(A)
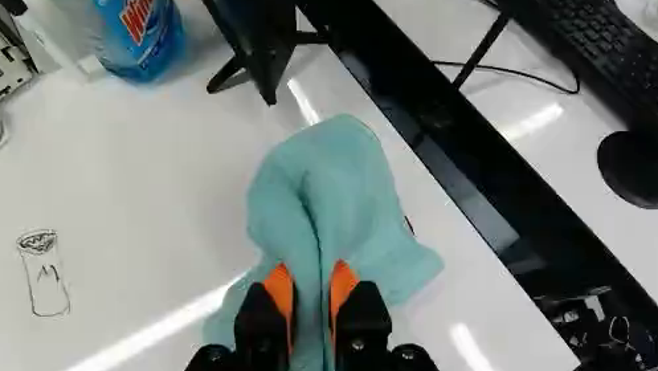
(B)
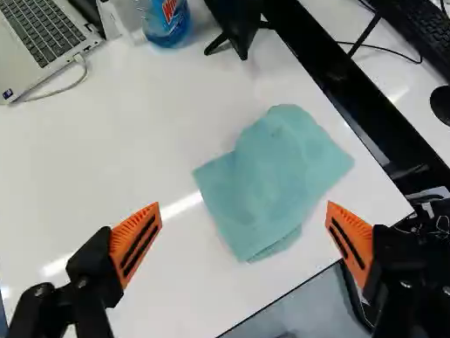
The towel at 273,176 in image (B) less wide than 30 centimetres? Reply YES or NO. YES.
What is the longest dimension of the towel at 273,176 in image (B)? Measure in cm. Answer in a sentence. Measured along its longest side, the towel at 273,176 in image (B) is about 23.0 centimetres.
